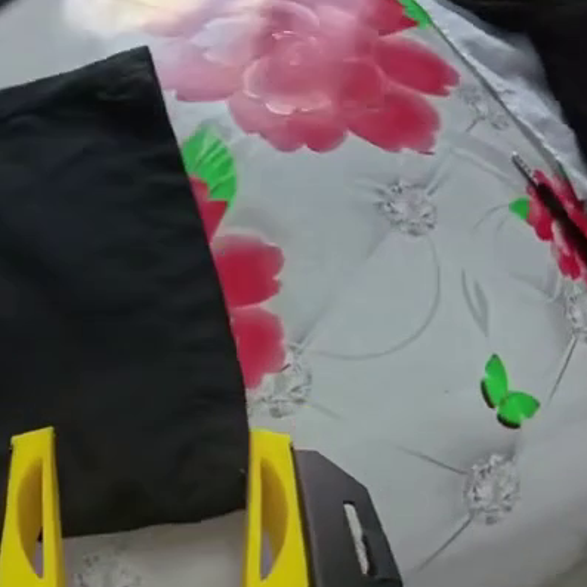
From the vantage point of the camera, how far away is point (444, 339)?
18.5 centimetres

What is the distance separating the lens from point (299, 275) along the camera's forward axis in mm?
183

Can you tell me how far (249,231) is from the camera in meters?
0.187

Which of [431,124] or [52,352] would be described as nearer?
[52,352]

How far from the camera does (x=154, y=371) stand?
155 millimetres

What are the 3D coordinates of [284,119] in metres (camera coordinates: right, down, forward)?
(0.001, -0.087, 0.213)

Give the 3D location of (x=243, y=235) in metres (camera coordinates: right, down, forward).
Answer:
(-0.021, -0.025, 0.185)

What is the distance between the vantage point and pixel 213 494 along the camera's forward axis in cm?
14.1

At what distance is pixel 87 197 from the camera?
0.573ft

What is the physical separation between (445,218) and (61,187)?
0.177 meters

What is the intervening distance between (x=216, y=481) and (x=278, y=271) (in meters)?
0.090

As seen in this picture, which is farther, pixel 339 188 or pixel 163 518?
pixel 339 188

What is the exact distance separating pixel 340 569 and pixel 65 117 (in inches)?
8.81

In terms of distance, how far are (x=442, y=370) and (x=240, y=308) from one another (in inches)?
3.51

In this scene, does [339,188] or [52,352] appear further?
[339,188]

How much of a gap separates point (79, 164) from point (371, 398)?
164 mm

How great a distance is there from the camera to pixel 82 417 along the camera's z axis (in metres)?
0.141

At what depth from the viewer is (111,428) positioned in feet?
0.465

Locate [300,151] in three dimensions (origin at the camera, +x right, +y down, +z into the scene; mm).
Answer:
(7, -68, 207)

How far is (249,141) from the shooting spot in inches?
8.05

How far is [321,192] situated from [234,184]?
0.039 m
